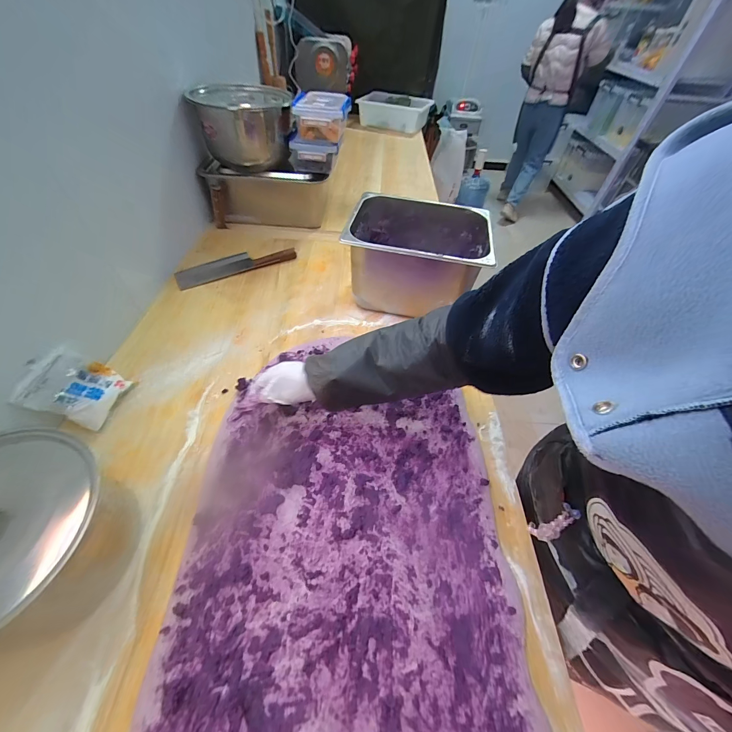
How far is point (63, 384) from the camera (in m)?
0.531
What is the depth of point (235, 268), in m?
0.874
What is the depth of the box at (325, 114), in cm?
91.5
